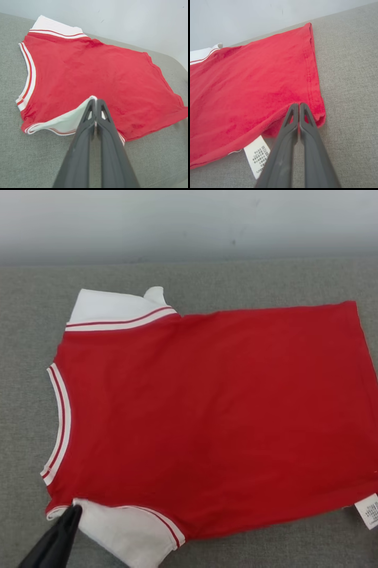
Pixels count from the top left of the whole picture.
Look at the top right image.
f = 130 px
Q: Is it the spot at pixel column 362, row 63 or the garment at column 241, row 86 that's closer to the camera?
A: the spot at pixel column 362, row 63
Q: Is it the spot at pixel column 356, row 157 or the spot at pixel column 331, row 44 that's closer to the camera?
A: the spot at pixel column 356, row 157
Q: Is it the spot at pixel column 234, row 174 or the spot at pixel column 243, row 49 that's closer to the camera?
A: the spot at pixel column 234, row 174
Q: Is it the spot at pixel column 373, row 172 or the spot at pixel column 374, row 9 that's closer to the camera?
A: the spot at pixel column 373, row 172
